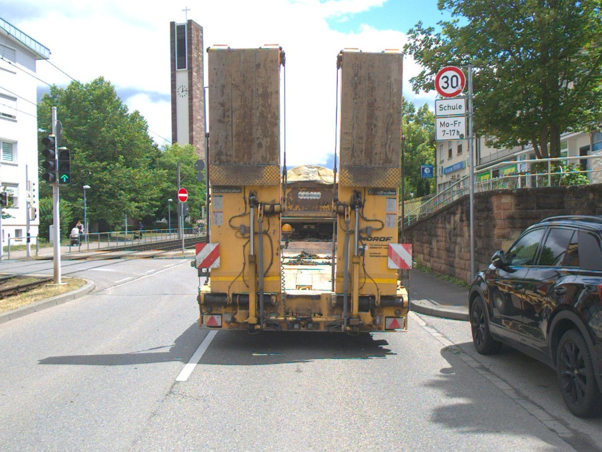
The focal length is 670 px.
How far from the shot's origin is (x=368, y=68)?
7.62 meters

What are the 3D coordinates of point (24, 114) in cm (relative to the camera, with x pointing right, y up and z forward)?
(-1800, 694, 4353)

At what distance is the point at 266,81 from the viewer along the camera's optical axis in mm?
7506

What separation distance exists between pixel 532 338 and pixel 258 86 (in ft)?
12.7

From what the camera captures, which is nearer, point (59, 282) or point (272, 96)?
point (272, 96)

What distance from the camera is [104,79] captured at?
57.2 metres

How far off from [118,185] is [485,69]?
47.4 meters

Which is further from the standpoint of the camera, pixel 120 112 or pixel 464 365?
pixel 120 112

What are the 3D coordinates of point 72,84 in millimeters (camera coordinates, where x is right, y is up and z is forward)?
(-18726, 11066, 54669)

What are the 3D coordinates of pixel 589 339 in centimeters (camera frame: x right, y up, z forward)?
(229, -85, 526)

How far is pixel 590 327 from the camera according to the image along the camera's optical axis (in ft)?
18.4

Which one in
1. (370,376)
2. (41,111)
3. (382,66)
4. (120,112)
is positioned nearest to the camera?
(370,376)

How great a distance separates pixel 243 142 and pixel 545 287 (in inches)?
152

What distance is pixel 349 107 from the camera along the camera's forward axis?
7611 millimetres

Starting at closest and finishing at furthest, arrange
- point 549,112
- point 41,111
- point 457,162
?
1. point 549,112
2. point 457,162
3. point 41,111

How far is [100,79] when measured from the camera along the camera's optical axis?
188 feet

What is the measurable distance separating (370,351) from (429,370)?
42.3 inches

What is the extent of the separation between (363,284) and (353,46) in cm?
261

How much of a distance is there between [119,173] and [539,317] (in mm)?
51418

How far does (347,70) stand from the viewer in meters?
7.62

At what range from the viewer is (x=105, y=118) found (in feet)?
179

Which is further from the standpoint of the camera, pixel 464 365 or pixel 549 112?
pixel 549 112

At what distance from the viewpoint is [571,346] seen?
5.58 metres
